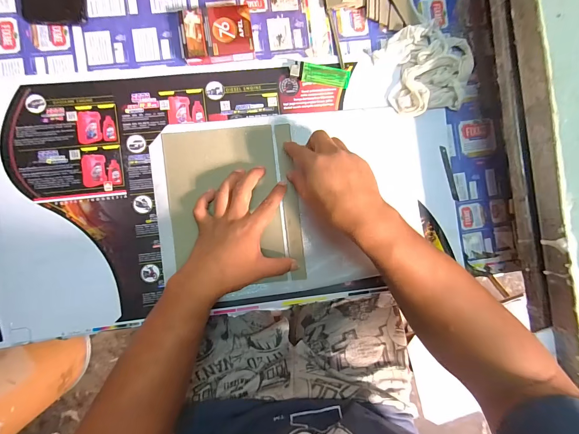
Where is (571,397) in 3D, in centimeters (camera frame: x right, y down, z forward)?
(22.8, 14.6, 22.9)

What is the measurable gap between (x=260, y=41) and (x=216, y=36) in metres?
0.061

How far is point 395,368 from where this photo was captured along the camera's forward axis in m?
0.418

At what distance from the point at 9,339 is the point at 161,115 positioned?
339 mm

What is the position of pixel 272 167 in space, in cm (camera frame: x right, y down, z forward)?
(-2.3, -6.7, 38.4)

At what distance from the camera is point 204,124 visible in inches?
14.88

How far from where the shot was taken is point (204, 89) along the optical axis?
378 mm

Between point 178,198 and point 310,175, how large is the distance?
18.0cm

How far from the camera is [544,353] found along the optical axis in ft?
0.827

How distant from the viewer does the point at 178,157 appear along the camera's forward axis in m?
0.373

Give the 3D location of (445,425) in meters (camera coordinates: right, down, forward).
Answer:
(0.389, 0.520, 0.704)

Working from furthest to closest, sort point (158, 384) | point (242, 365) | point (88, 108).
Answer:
point (242, 365) > point (88, 108) > point (158, 384)

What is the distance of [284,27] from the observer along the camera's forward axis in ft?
1.271

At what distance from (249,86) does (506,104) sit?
0.323 metres

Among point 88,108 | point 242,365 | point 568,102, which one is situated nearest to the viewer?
point 568,102

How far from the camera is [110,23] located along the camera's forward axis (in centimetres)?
36.8

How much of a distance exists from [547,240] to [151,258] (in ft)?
1.550

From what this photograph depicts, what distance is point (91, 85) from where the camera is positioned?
0.367 m

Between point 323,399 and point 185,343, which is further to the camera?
point 323,399

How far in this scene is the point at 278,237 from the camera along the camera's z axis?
39.0 cm

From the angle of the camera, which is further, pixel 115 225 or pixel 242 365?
pixel 242 365

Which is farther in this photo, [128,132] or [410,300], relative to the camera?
[128,132]

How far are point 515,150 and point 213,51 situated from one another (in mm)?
392
